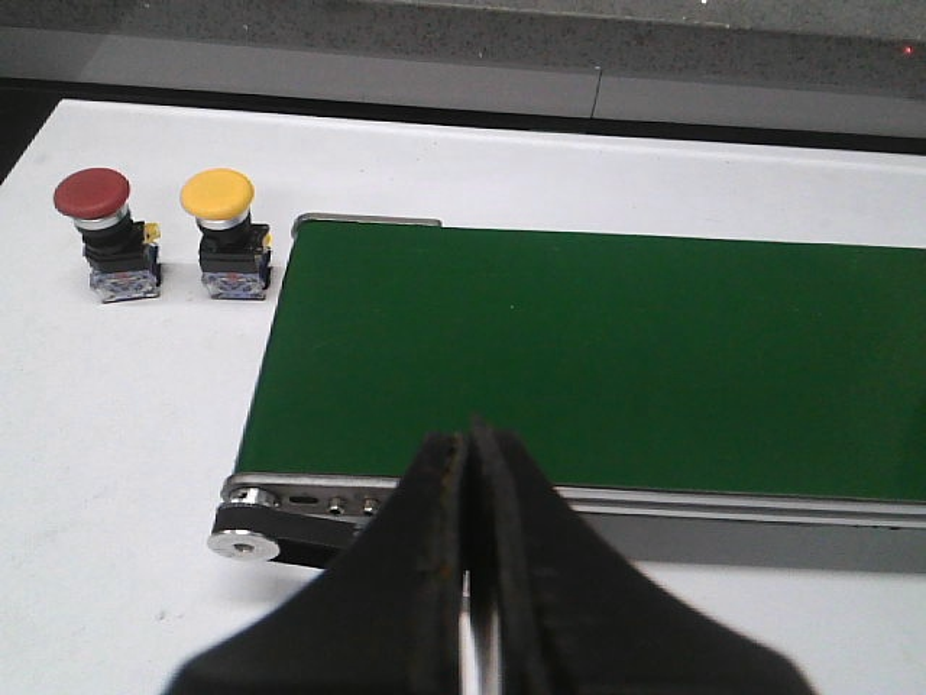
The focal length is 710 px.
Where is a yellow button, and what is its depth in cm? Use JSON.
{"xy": [217, 194], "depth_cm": 38.3}
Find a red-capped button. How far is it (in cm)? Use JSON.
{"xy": [91, 194], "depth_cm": 37.6}
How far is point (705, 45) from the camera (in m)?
0.491
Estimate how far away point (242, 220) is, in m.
0.394
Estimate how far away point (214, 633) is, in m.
0.311
